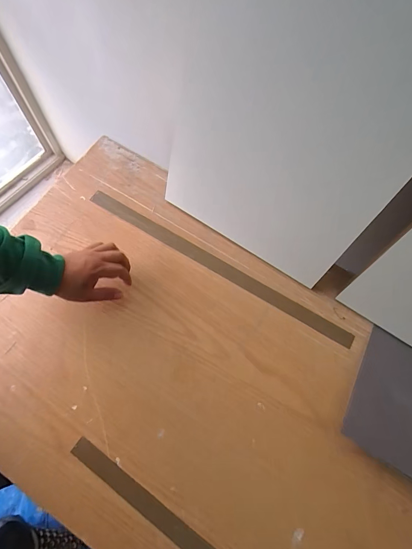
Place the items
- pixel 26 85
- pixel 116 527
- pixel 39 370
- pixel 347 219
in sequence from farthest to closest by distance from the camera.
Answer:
pixel 26 85 → pixel 347 219 → pixel 39 370 → pixel 116 527

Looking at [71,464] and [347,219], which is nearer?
[71,464]

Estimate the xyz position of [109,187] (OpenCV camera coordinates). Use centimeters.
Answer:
(-20.4, -18.5, 64.7)

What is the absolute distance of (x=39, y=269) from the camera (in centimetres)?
45.9

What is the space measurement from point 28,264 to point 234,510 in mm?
478

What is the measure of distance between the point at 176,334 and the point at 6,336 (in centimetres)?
29.7

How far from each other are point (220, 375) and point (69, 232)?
403 millimetres

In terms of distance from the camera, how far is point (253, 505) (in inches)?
18.01

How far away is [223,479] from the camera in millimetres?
468

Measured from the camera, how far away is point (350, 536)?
446mm

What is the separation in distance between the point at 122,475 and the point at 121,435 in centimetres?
5.6

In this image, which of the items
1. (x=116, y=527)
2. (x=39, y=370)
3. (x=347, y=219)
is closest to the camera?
(x=116, y=527)

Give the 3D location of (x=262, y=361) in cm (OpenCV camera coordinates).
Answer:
(10.0, 15.3, 53.7)

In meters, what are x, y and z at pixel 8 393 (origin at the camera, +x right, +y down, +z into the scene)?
(-0.325, 0.196, 0.503)

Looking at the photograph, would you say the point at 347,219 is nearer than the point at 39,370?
No

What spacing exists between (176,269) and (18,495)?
37.05 inches

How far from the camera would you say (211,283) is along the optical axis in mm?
583

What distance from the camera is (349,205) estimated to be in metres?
0.595

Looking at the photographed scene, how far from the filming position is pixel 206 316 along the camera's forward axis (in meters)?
0.558

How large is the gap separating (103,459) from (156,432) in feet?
0.291

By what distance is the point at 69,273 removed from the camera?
48.4 centimetres

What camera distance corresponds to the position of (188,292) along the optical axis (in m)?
0.574

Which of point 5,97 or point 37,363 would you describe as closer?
point 37,363
